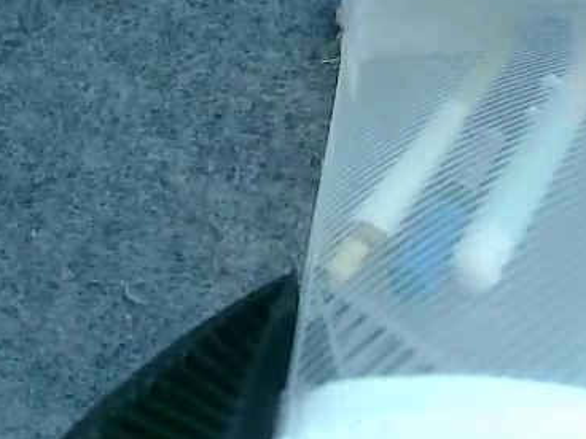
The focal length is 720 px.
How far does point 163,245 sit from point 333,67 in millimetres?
90

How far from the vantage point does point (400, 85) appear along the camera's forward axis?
0.799ft

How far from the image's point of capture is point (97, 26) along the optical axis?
26.5cm

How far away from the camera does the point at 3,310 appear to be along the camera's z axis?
10.67 inches

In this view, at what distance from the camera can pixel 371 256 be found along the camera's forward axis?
0.245 metres

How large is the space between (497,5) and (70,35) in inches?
6.06

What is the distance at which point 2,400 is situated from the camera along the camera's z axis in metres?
0.272

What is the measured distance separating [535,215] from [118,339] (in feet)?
0.508

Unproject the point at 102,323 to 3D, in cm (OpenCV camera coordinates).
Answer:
(-7.0, 3.8, 26.8)

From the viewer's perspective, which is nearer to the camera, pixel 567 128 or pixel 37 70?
pixel 567 128

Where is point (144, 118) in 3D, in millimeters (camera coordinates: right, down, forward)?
(-55, -37, 265)

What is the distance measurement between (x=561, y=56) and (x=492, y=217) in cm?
5.9

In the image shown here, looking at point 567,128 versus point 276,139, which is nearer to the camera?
point 567,128

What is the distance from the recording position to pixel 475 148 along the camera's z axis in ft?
0.781

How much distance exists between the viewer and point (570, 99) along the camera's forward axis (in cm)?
23.6

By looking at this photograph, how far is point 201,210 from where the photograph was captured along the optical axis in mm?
264
